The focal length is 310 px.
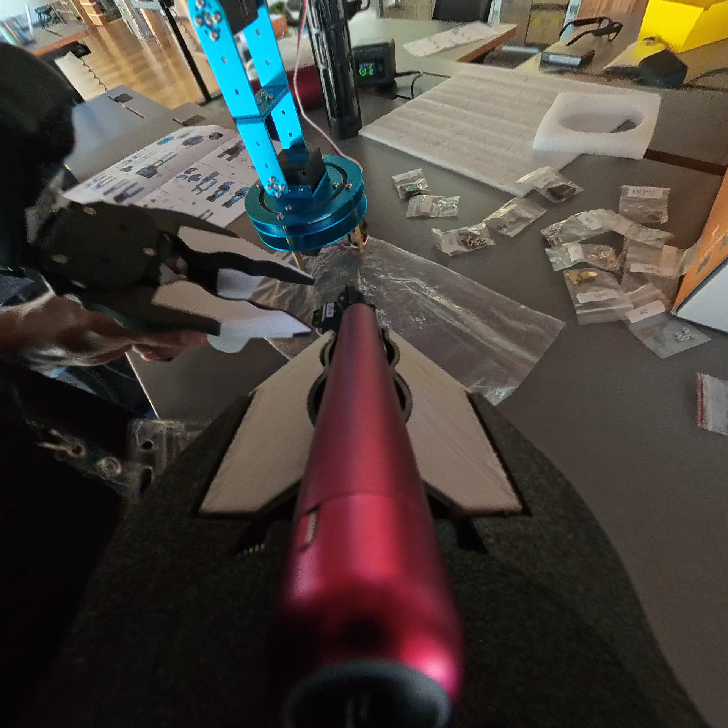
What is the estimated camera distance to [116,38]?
14.947ft

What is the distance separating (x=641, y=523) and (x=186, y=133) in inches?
35.01

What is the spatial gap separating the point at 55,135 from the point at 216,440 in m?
0.164

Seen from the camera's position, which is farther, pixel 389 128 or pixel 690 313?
pixel 389 128

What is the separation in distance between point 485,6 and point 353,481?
9.129 ft

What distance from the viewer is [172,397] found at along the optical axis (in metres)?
0.289

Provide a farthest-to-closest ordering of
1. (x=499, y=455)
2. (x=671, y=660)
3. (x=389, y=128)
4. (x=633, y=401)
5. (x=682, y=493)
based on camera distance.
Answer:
1. (x=389, y=128)
2. (x=633, y=401)
3. (x=682, y=493)
4. (x=671, y=660)
5. (x=499, y=455)

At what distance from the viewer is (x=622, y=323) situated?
25.0 centimetres

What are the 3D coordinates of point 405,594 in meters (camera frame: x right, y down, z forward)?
(0.005, 0.030, 0.040)

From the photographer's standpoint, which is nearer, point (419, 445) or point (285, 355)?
point (419, 445)

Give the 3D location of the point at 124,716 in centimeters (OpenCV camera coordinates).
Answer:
(-2.9, 4.3, 3.7)

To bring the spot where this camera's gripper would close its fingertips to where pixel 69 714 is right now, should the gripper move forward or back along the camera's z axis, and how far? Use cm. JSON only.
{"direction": "back", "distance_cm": 11.4}

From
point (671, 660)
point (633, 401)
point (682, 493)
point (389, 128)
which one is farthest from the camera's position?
point (389, 128)

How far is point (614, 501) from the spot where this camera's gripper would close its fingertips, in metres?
0.188

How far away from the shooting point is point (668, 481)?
18.9 cm

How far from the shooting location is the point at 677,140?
35.9 cm

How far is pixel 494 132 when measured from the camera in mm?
430

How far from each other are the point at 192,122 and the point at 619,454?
7.344 ft

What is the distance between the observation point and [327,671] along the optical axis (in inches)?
1.58

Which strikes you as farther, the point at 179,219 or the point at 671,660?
the point at 179,219

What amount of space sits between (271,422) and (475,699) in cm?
6.6

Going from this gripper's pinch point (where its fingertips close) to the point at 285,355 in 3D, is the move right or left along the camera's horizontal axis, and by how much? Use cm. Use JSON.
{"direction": "left", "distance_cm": 7.4}

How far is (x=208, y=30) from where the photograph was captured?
196 millimetres

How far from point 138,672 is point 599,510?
23.4 cm

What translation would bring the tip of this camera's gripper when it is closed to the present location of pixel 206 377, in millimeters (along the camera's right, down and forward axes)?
(-151, 28, 142)

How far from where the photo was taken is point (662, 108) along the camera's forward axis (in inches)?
15.68

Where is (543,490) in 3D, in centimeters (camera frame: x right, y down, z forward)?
(3.9, 2.8, 6.6)
